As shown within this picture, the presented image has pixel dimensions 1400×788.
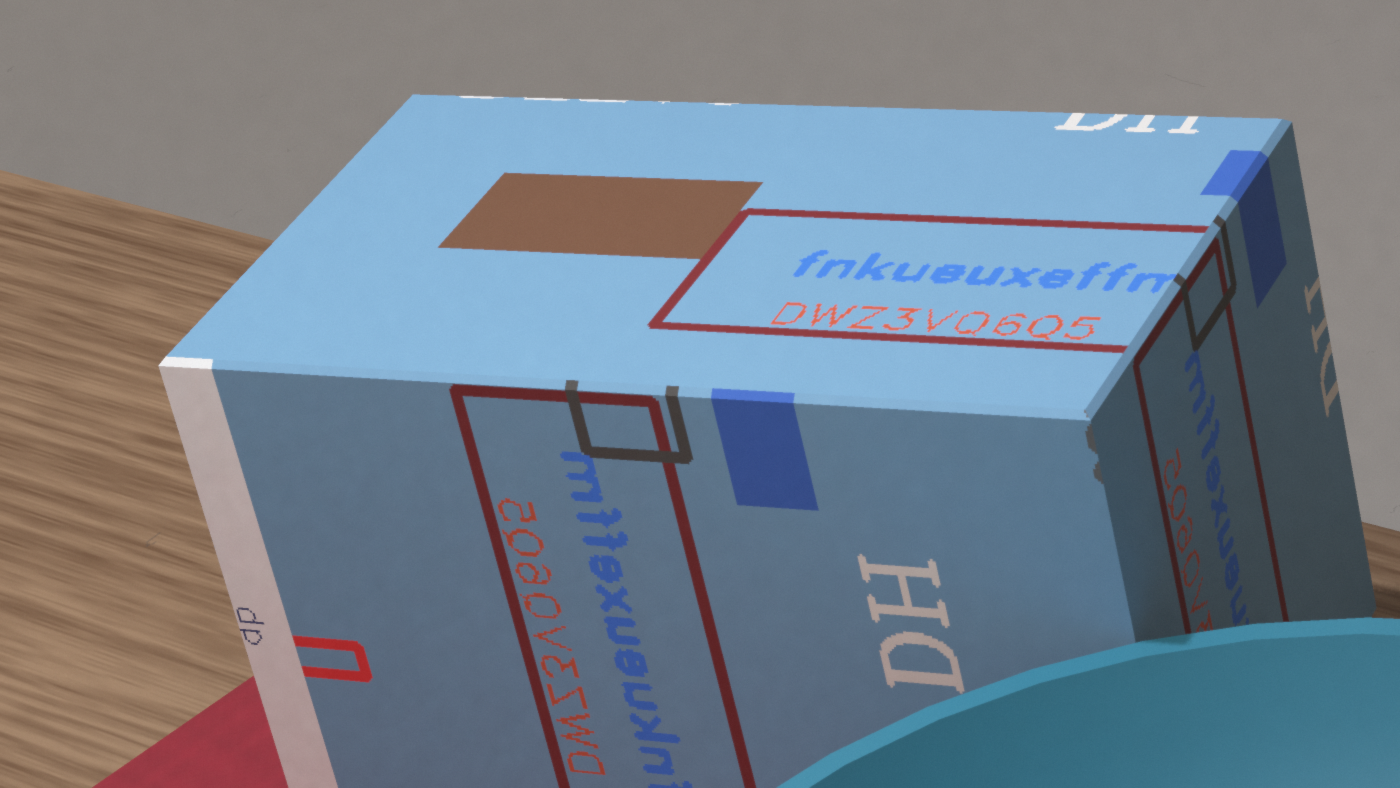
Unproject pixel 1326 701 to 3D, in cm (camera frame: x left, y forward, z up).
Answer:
(-6.7, 53.7, -3.3)

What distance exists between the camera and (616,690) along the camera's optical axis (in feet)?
1.902

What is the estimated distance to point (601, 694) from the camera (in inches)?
22.88

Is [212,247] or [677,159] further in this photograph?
[212,247]

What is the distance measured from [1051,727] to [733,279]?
0.218ft

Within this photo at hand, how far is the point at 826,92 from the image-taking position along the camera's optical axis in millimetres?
2661

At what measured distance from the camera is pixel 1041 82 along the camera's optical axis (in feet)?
8.590

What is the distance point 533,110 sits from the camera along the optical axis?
61.7cm

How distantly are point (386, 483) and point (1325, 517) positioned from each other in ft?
0.361

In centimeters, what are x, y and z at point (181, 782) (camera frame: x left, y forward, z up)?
(6.5, 63.3, -4.9)

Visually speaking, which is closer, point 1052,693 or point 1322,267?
point 1052,693

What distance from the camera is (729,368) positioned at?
55.3 centimetres

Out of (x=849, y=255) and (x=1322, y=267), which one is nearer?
(x=849, y=255)

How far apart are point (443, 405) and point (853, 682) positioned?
0.182 ft

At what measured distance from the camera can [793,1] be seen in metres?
2.764

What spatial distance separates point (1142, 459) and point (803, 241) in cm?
5.4

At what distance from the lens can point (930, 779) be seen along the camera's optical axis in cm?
53.7
